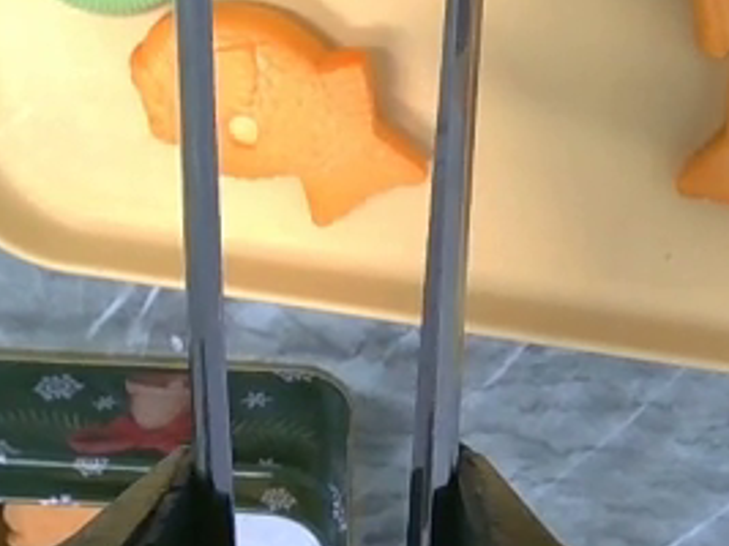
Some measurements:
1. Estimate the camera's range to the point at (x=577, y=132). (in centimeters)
That's 23.5 centimeters.
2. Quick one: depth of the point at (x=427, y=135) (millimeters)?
236 millimeters, roughly.
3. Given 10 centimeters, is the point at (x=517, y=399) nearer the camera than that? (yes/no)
no
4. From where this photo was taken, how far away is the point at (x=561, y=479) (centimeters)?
28.1 centimeters.
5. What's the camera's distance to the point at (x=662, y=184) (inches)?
Approximately 9.4 inches.
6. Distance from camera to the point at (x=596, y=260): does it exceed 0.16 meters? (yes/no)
yes
